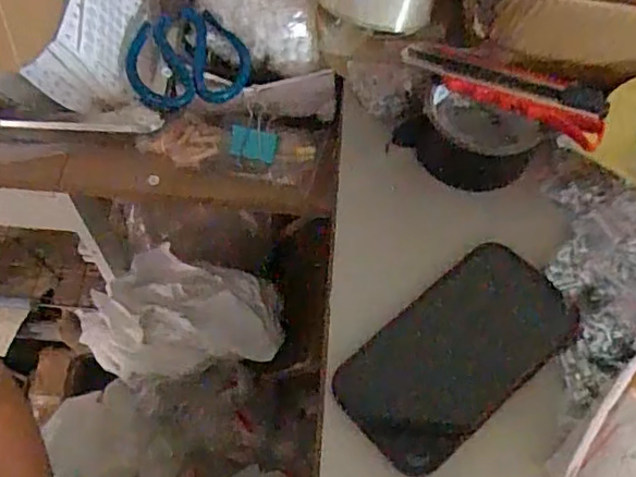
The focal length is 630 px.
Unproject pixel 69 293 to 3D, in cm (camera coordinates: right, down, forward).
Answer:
(-42.2, 9.3, 103.2)

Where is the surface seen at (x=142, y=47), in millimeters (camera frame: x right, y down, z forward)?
(-156, -170, 547)

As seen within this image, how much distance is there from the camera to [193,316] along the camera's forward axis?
2.489 ft

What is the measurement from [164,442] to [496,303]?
0.473 metres

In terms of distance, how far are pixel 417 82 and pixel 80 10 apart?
0.933 feet

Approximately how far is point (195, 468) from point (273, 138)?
1.365 ft

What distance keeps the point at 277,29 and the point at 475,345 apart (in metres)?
0.313

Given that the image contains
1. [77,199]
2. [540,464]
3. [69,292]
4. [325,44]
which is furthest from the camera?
[69,292]

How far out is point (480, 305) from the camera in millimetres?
431

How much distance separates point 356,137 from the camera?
0.541 m

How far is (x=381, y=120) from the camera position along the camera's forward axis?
0.526 m

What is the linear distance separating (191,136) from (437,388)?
31.1 centimetres

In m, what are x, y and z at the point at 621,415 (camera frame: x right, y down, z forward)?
(0.177, 0.104, 0.385)

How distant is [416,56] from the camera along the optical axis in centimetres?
49.5

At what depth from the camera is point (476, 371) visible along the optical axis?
40.9 centimetres

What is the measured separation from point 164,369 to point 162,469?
117 mm

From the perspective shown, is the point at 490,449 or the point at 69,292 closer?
the point at 490,449

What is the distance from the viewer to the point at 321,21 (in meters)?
0.522

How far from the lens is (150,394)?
76.1cm

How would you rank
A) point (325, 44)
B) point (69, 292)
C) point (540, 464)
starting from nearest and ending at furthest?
1. point (540, 464)
2. point (325, 44)
3. point (69, 292)

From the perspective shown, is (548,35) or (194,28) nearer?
(548,35)

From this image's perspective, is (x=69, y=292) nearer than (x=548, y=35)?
No

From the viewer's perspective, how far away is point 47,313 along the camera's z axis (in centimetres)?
100.6
